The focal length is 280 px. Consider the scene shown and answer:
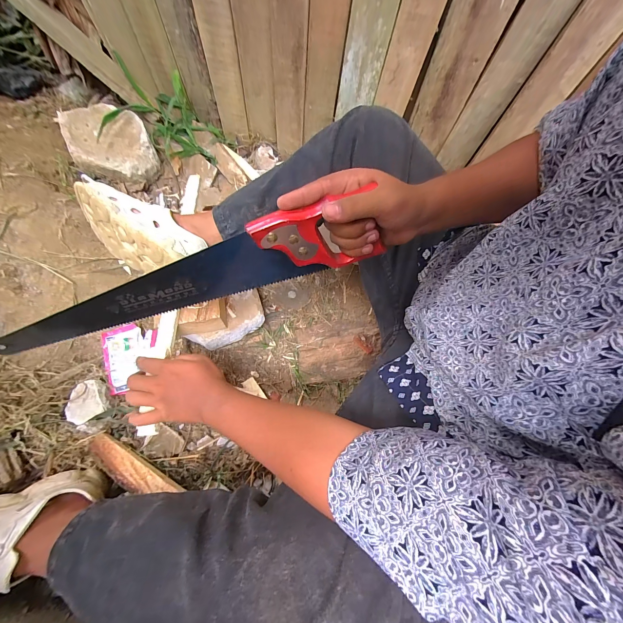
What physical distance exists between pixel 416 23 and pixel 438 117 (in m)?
0.192

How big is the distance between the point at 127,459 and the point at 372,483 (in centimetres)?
48.2

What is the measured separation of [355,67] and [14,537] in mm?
1018

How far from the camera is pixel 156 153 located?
740mm

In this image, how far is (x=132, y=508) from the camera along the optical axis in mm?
377

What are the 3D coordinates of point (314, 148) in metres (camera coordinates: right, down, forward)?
(0.005, -0.277, 0.471)

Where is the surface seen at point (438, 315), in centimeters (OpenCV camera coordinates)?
(13.9, 0.5, 30.3)

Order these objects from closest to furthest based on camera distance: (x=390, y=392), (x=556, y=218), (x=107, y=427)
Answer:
(x=556, y=218) → (x=390, y=392) → (x=107, y=427)

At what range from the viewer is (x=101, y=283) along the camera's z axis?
623mm

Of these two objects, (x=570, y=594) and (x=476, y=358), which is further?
(x=476, y=358)

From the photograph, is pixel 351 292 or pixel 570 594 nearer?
pixel 570 594

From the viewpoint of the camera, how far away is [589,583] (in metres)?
0.110

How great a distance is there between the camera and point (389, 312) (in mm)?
440

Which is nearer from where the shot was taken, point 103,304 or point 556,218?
point 556,218

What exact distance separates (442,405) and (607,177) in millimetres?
234

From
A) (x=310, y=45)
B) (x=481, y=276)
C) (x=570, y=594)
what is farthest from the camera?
(x=310, y=45)

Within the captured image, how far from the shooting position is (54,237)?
0.621m

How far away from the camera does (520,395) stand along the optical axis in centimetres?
21.7

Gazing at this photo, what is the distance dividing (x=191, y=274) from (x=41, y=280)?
53.1 centimetres

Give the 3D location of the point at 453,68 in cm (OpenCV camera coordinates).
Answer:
(29.8, -51.0, 58.1)

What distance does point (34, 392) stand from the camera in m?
0.541

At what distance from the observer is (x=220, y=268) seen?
0.310 meters

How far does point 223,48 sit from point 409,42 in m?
0.414
